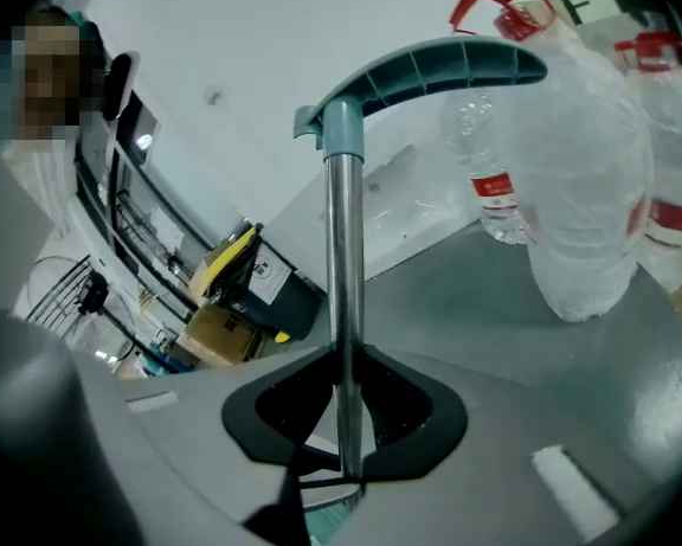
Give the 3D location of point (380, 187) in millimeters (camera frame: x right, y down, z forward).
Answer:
(141, -306, 590)

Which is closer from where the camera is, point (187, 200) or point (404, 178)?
point (404, 178)

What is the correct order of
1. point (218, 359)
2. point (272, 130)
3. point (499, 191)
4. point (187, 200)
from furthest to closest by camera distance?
point (187, 200), point (218, 359), point (272, 130), point (499, 191)

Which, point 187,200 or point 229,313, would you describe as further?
point 187,200

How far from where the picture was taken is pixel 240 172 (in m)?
0.79

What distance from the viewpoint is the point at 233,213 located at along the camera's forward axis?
53.63 inches

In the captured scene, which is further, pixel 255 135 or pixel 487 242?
pixel 255 135

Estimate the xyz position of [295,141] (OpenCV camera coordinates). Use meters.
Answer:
(-0.212, -0.591, 0.681)

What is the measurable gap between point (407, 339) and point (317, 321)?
0.52 metres

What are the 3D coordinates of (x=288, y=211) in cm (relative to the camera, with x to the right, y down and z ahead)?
(-21.7, -25.0, 69.3)

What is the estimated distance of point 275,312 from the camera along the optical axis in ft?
2.65

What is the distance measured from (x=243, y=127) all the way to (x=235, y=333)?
1169 millimetres

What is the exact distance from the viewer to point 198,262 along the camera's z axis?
1755 mm

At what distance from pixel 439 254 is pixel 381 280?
0.905 feet

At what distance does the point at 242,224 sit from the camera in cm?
141.7

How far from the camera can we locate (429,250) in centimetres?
69.1

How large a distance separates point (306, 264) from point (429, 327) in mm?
609

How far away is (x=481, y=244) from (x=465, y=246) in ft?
0.19

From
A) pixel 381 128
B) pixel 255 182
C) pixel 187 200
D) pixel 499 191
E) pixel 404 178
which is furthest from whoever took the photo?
pixel 187 200

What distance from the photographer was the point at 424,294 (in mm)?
570

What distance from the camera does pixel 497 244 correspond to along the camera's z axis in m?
0.45

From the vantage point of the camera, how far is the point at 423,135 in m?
0.45

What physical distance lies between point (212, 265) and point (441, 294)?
913 mm
